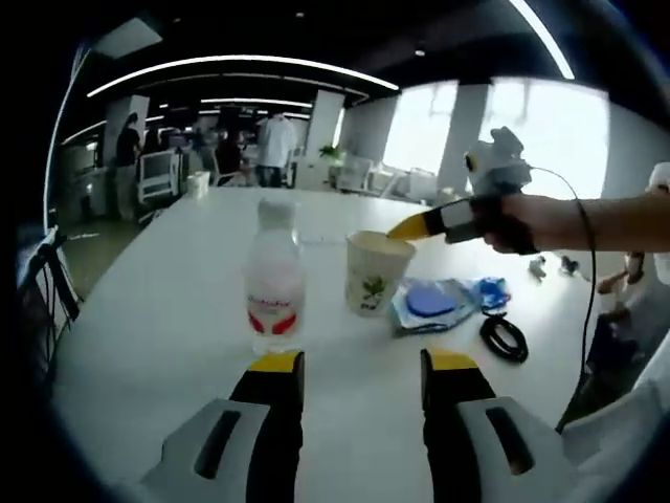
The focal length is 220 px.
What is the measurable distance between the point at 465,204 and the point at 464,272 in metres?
0.41

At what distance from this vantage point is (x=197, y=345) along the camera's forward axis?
0.656ft

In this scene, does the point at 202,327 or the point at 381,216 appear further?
the point at 381,216

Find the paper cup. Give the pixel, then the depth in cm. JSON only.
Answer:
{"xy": [375, 270], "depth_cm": 20.1}

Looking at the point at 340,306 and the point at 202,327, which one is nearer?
the point at 202,327

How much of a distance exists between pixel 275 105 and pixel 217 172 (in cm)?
394.3

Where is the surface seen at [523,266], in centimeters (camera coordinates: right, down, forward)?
(69.6, 3.8, 73.0)

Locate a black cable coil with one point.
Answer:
(504, 337)

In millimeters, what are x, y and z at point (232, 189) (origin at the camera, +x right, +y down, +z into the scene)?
(-554, -307, 858)

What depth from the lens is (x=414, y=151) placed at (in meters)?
3.57

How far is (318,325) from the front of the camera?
0.946 feet

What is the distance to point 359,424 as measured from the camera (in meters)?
0.17

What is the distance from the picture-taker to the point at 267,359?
93 millimetres

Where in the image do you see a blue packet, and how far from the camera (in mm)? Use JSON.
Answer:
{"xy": [434, 305], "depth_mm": 364}

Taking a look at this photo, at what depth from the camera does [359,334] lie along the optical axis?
11.30 inches

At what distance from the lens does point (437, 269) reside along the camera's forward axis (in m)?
0.52

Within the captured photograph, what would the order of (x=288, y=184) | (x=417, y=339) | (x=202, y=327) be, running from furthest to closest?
(x=288, y=184)
(x=417, y=339)
(x=202, y=327)

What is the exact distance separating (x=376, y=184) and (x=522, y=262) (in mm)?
2727

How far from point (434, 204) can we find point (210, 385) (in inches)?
98.56

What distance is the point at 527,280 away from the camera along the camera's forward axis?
23.91 inches

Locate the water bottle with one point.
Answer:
(275, 278)
